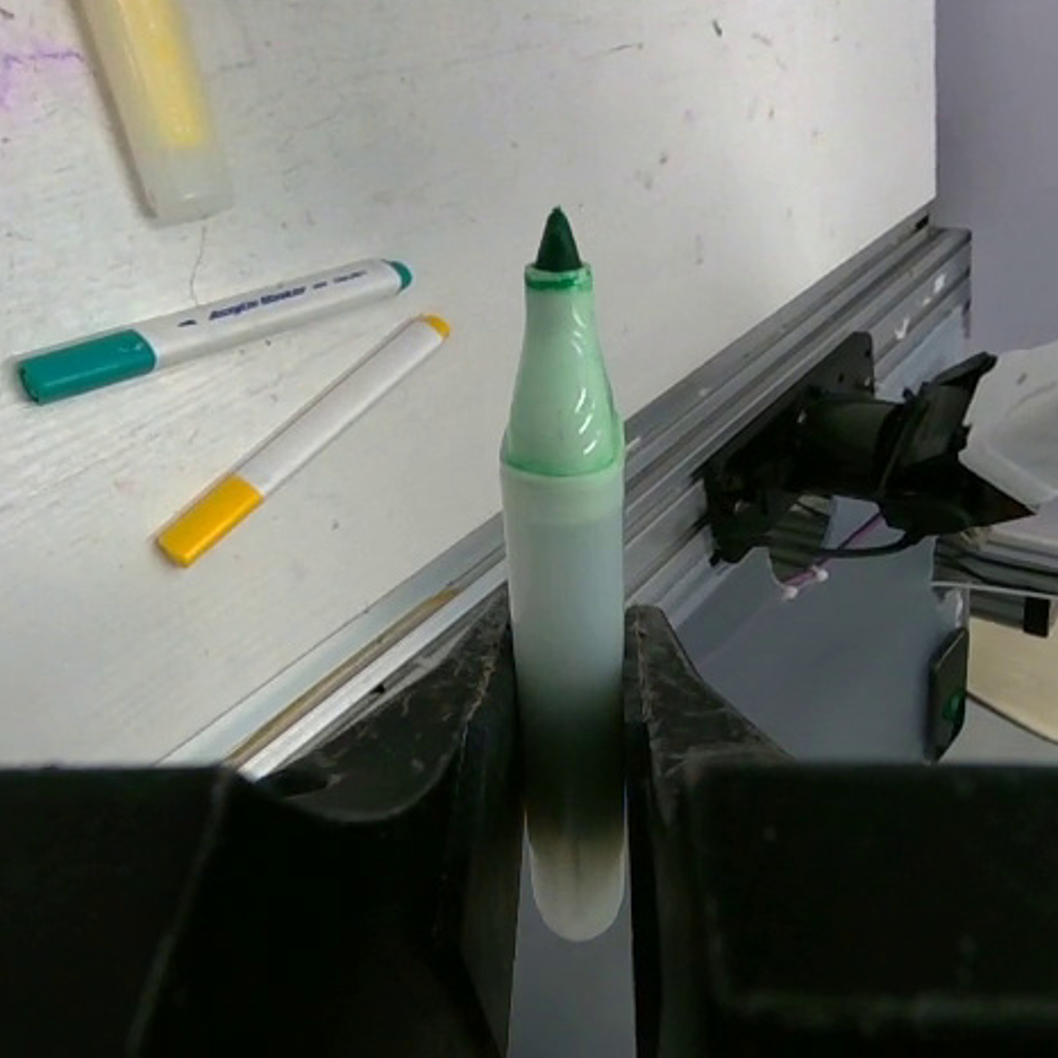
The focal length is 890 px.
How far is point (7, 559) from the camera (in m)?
0.233
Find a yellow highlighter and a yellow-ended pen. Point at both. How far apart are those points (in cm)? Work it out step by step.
Yellow highlighter: pixel (155, 91), depth ≈ 22.6 cm
Yellow-ended pen: pixel (305, 434), depth ≈ 28.8 cm
Offset across the image ≈ 8.4 cm
Depth offset = 28.8 - 22.6 = 6.2 cm
Distance = √(offset across the image² + depth offset²) = √(8.4² + 6.2²) = 10.4 cm
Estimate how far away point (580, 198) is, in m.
0.374
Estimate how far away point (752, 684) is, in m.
0.594
